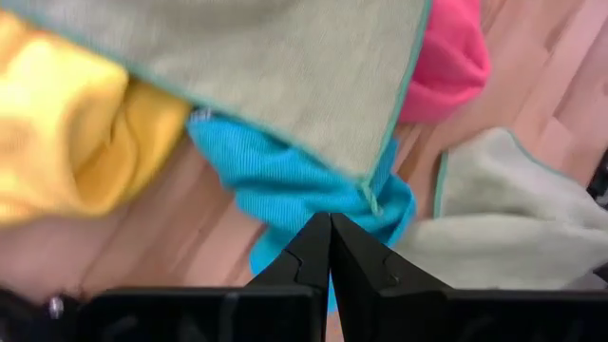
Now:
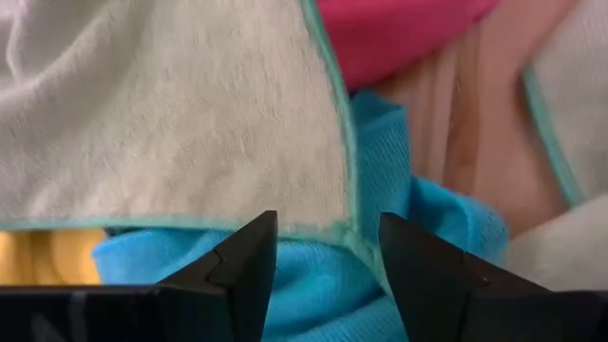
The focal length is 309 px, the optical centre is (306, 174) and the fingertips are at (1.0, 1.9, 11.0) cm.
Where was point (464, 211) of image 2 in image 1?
[410, 197]
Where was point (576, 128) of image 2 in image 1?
[451, 188]
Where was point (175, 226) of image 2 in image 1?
[272, 134]
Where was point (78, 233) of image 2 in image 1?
[163, 98]
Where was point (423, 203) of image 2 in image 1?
[391, 189]
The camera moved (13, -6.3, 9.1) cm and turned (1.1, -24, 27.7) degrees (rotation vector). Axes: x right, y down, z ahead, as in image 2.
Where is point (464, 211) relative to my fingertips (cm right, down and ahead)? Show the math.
Same point in image 1: (410, 197)
Lens distortion: small
Without the rotation = (410, 197) rotated by (-1.1, 24, -27.7) degrees = (584, 108)
Parallax in x = 584 - 464 = 120 px
Pixels from centre = 584 - 306 = 278 px
Depth = (focal length * move right - pixels from centre * move ahead) / parallax = (309 * 13 - 278 * 9.1) / 120 = (4017 - 2529.8) / 120 = 1487.2 / 120 = 12.4 cm
Right of the camera = (x - centre x) * depth / focal length = (464 - 306) * 12.4 / 309 = 6.3 cm
Down from the camera = (y - centre y) * depth / focal length = (211 - 174) * 12.4 / 309 = 1.5 cm
From the fingertips = (right, down, depth) - fingertips = (6.3, 1.5, 12.4) - (1.0, 1.9, 11.0) = (5.3, -0.4, 1.4) cm
Between the fingers? no
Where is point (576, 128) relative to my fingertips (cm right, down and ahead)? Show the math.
Same point in image 1: (451, 188)
Lens distortion: small
Without the rotation = (451, 188) rotated by (-1.1, 24, -27.7) degrees = (642, 67)
Parallax in x = 642 - 576 = 66 px
Pixels from centre = 642 - 306 = 336 px
Depth = (focal length * move right - pixels from centre * move ahead) / parallax = (309 * 13 - 336 * 9.1) / 66 = (4017 - 3057.6) / 66 = 959.4 / 66 = 14.5 cm
Right of the camera ≈ 12.9 cm
Down from the camera ≈ -2.2 cm
From the fingertips = (right, down, depth) - fingertips = (12.9, -2.2, 14.5) - (1.0, 1.9, 11.0) = (11.9, -4.1, 3.5) cm
Between the fingers? no
